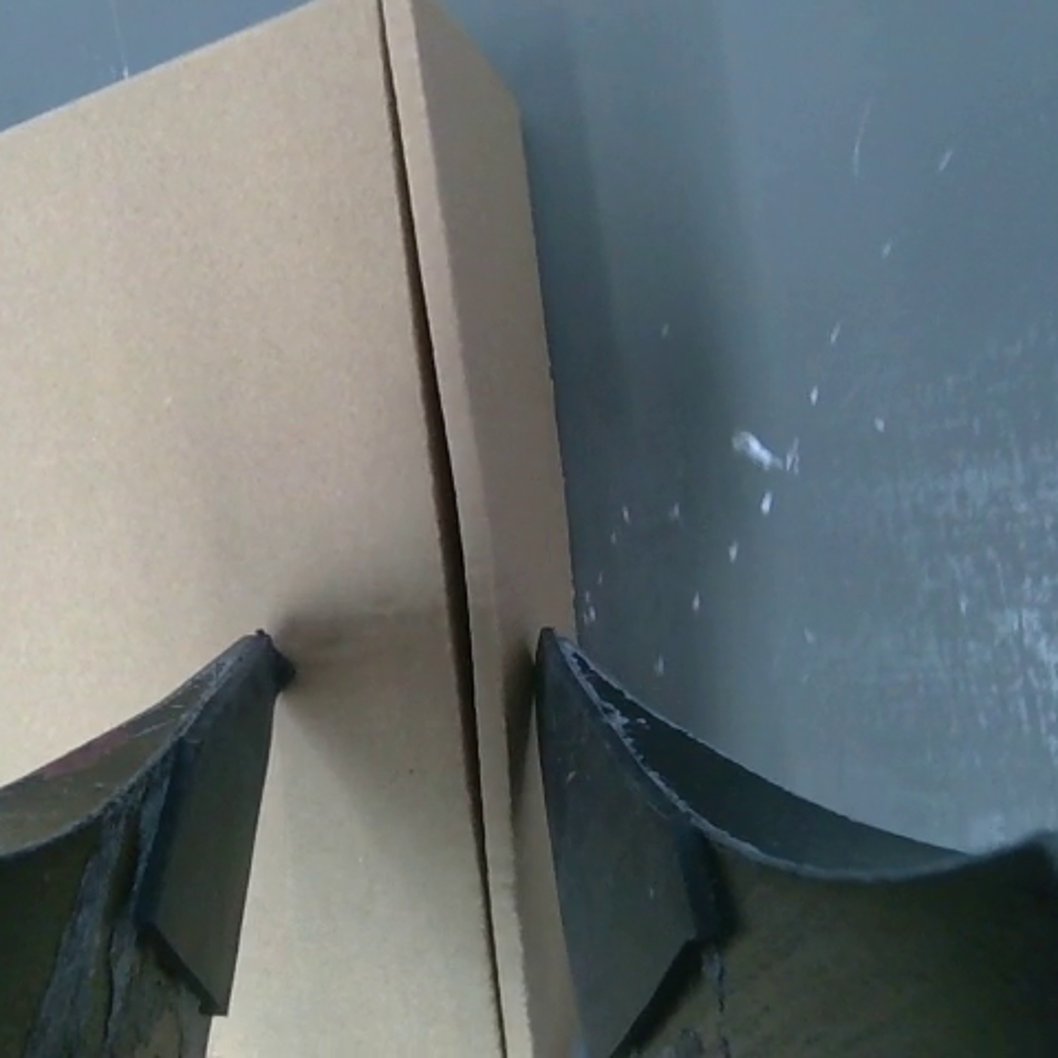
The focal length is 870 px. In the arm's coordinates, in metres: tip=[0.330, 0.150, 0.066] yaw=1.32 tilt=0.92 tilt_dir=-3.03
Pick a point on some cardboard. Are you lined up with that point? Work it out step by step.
Cardboard: at (170, 369)
Spot straight below the gripper: (405, 653)
Offset right in the image ≈ -0.037 m
Offset up in the image ≈ 0.049 m
Image right, in the arm's axes = (cos(yaw), sin(yaw)) = (cos(1.32), sin(1.32)) = (0.248, 0.969)
Image up, in the arm's axes = (-sin(yaw), cos(yaw)) = (-0.969, 0.248)
Move = offset right × image right + offset up × image up = -0.037 × (0.248, 0.969) + 0.049 × (-0.969, 0.248) = (-0.057, -0.024) m
Goal = tip + move = (0.330, 0.150) + (-0.057, -0.024) = (0.273, 0.126) m
Length of the move = √((-0.057)² + (-0.024)²) = 0.062 m
Lined up (within 0.02 m)? 0.062 ≥ 0.02, so no
